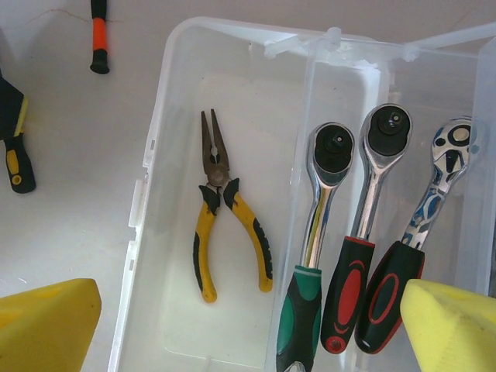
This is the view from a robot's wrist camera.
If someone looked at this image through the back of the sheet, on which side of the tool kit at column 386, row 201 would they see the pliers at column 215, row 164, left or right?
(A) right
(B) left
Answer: A
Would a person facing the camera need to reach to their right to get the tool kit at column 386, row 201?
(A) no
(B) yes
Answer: A
